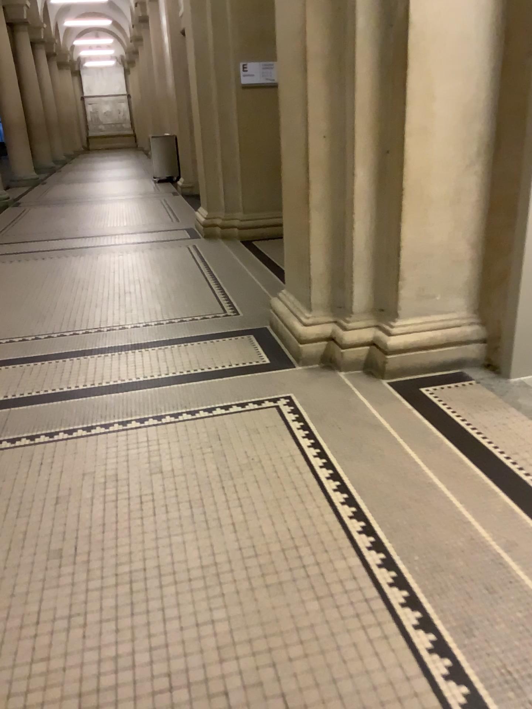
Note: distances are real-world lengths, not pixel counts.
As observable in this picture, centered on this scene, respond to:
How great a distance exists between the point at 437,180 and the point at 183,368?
5.46ft

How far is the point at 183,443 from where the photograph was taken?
99.4 inches

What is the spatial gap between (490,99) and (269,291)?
87.4 inches

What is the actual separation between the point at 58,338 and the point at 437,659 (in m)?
3.15

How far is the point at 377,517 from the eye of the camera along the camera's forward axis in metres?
1.99

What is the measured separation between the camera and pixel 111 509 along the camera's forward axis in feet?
6.90

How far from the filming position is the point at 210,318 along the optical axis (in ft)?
13.3

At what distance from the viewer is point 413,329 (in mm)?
2977

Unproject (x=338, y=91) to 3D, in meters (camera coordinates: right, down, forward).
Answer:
(0.35, -1.22, 2.80)

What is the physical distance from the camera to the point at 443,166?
276cm

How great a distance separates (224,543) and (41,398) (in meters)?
1.57

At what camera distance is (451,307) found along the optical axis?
303 centimetres

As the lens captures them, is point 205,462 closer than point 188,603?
No

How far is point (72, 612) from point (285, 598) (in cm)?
61

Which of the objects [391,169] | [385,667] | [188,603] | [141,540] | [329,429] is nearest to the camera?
[385,667]

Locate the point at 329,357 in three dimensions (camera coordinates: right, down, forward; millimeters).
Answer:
(352, 57, 3172)

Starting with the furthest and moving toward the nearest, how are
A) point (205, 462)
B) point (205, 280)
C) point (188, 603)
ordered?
point (205, 280) → point (205, 462) → point (188, 603)

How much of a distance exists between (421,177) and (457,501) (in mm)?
1509

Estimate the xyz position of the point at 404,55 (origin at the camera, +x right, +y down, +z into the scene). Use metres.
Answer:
(0.61, -1.27, 2.54)

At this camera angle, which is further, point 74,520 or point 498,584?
point 74,520

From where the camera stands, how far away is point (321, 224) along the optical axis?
3.03 m

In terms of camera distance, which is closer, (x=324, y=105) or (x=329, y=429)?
(x=329, y=429)

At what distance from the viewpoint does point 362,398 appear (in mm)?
2836
